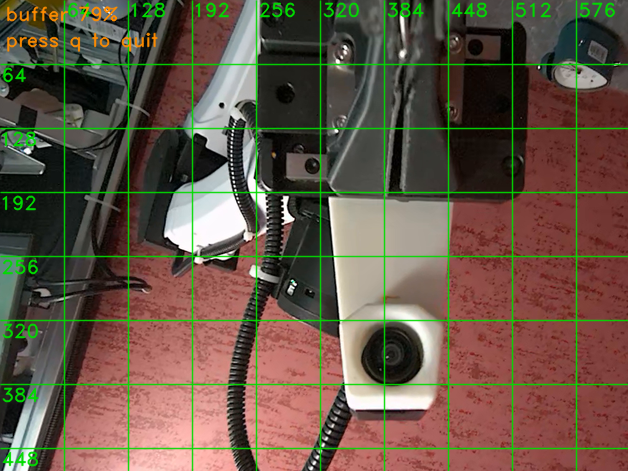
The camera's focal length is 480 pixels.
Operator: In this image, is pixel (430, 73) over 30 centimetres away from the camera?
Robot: no
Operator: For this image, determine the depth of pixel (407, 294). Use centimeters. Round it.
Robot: About 17 centimetres.
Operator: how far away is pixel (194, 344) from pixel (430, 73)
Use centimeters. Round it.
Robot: Straight line: 71 centimetres.
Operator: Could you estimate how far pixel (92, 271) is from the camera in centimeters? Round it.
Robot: It's 77 centimetres away.
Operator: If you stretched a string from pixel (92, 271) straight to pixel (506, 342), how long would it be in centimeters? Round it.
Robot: It comes to 63 centimetres.
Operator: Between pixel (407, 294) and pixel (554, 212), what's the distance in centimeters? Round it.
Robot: Estimated: 71 centimetres.
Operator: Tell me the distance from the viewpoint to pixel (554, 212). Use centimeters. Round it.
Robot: Estimated at 78 centimetres.
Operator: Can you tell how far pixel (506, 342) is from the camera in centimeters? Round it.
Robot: I'd say 74 centimetres.
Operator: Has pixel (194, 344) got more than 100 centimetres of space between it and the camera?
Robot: no
